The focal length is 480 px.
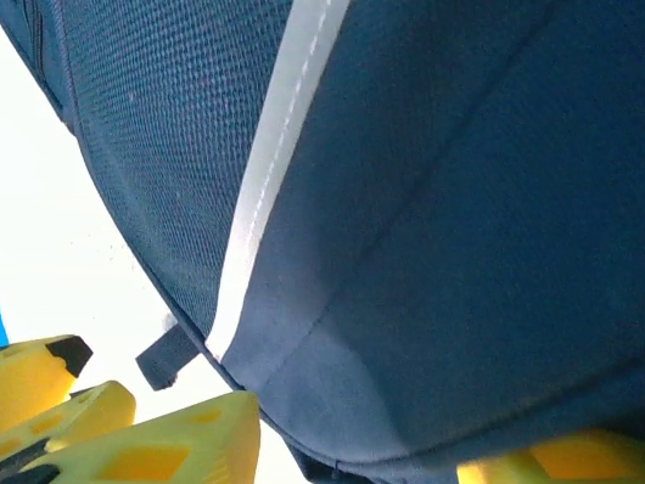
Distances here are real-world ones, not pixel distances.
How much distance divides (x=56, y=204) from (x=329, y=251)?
37.7cm

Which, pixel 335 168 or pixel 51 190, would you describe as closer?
pixel 335 168

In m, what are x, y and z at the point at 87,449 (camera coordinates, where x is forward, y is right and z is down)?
(0.070, -0.034, 0.030)

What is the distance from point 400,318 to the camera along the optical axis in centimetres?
8.5

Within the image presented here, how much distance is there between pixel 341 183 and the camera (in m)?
0.084

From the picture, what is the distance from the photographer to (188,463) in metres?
0.065

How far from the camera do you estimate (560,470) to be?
6.7 centimetres

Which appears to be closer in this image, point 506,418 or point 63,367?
point 506,418

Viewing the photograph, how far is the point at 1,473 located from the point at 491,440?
15.3 cm

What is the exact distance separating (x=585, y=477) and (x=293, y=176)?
69mm

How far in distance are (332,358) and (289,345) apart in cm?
1.7

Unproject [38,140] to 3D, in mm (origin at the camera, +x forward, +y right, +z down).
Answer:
(394, -229, -82)

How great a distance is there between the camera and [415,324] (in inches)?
3.26

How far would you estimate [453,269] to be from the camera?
2.85 inches

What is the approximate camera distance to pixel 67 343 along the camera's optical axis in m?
0.253

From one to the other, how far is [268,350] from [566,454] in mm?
79

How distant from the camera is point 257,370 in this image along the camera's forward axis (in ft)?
0.457

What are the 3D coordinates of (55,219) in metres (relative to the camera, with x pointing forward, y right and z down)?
(0.406, -0.222, -0.019)

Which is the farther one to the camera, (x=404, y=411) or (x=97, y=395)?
(x=97, y=395)

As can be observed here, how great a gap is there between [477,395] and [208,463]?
1.67 inches

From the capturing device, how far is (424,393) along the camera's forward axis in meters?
0.088

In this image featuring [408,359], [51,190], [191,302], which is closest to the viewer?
[408,359]

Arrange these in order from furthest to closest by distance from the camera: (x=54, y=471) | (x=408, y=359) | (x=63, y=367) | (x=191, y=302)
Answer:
(x=63, y=367) → (x=191, y=302) → (x=408, y=359) → (x=54, y=471)
